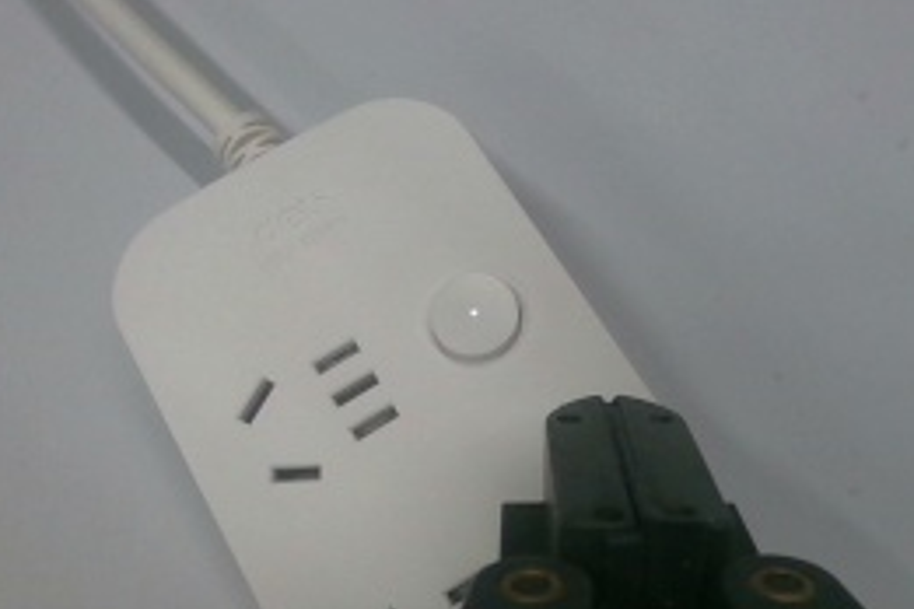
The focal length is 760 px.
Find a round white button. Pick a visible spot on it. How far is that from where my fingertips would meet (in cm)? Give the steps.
Where the fingertips would meet: pixel (584, 457), depth ~ 11.2 cm
Round white button: pixel (474, 316), depth ~ 12.0 cm
Forward = object depth - fingertip depth = 12.0 - 11.2 = 0.8 cm
Right of the fingertips ~ -1.7 cm
Down from the fingertips ~ -2.2 cm
Distance = sqrt(forward**2 + right**2 + down**2) = sqrt(0.8**2 + (-1.7)**2 + (-2.2)**2) = 2.9 cm
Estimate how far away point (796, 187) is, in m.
0.16
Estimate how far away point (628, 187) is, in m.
0.16
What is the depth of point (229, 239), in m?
0.13
